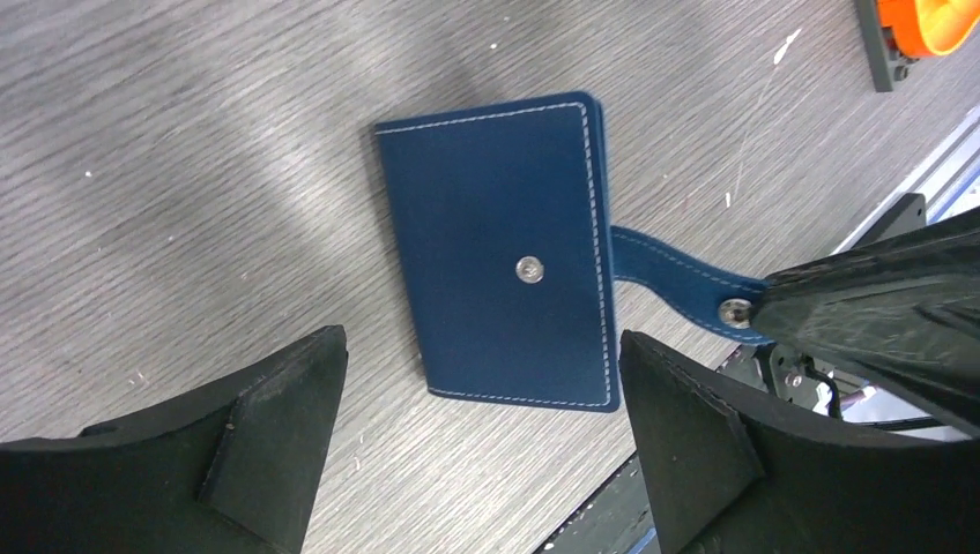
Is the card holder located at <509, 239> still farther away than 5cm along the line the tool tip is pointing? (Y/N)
N
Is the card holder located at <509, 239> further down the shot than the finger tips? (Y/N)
N
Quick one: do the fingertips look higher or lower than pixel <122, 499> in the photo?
higher
